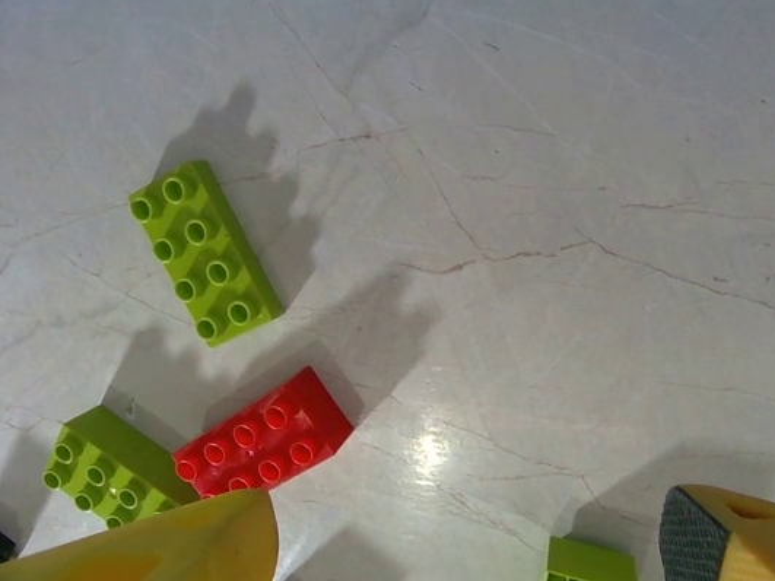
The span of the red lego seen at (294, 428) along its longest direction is 6.6cm.
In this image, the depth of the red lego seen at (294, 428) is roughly 20.8cm.
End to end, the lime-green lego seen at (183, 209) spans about 6.1cm.
